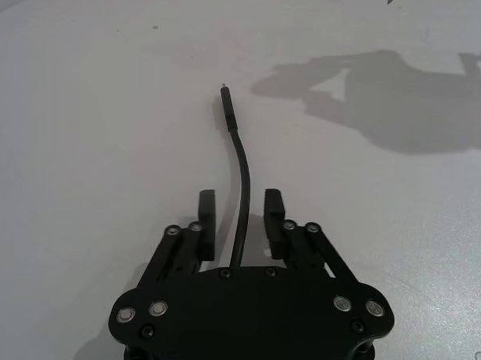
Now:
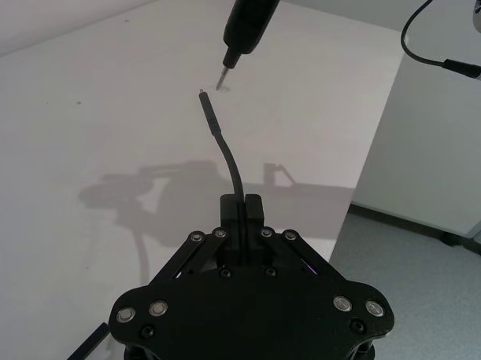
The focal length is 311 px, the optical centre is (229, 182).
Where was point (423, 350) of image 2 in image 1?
out of view
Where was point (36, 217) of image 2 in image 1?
[119, 166]
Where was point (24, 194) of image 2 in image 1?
[101, 139]
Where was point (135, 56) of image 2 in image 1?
out of view
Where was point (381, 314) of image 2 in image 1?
on the gripper
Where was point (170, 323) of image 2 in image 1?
on the gripper
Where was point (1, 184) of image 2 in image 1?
[73, 128]
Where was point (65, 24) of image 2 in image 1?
out of view
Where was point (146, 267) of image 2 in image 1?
hidden
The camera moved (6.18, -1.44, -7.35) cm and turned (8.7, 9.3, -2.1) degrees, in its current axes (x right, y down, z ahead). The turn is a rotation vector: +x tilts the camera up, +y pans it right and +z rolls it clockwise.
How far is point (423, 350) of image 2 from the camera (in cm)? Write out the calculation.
In image 1: out of view, so can't triangulate
Depth ≈ 82.1 cm
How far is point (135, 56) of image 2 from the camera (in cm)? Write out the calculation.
In image 1: out of view, so can't triangulate
Depth ≈ 49.6 cm
